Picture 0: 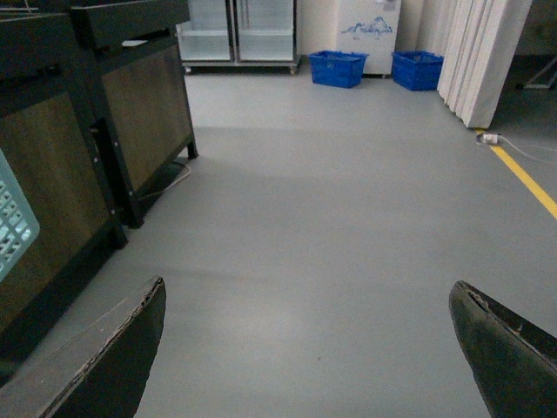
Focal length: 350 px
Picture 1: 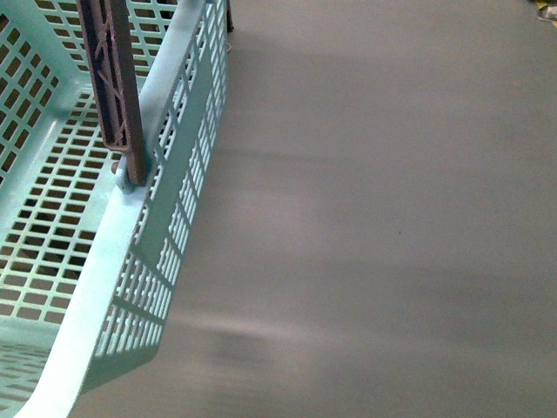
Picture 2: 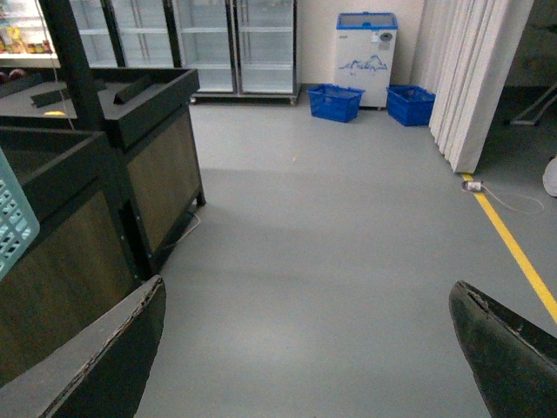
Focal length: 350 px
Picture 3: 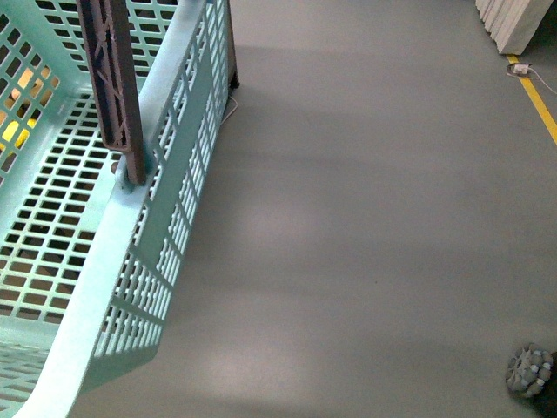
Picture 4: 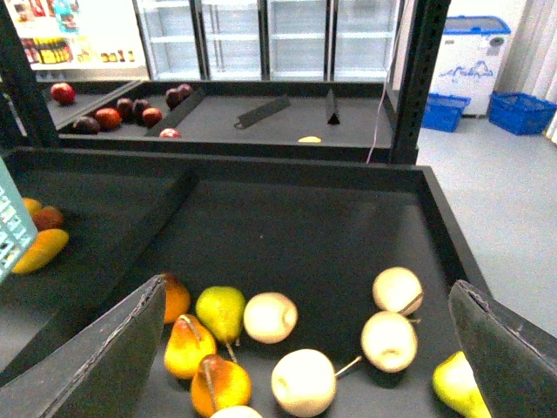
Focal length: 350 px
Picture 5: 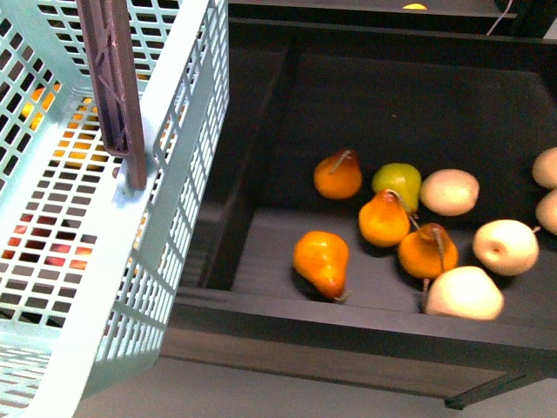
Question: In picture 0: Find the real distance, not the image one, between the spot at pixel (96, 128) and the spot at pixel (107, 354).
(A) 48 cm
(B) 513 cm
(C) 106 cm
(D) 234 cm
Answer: C

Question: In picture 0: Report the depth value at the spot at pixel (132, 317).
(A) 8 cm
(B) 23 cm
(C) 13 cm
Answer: A

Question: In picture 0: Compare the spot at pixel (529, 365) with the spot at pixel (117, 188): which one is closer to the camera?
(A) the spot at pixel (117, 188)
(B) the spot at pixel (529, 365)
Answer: B

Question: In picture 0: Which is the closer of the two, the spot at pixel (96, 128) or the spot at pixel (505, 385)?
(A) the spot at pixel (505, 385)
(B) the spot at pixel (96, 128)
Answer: A

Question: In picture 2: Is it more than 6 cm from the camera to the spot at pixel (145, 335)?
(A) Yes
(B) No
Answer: A

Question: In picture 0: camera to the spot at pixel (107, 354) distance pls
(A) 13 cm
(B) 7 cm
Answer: B

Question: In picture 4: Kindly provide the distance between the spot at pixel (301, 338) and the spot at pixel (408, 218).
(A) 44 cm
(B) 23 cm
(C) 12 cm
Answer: A

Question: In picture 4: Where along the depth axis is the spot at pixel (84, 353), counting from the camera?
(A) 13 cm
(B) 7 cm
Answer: B

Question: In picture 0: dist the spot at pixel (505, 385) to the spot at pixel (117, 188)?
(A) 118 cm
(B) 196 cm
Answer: A

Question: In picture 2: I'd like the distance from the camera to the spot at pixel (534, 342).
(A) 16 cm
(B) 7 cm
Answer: B

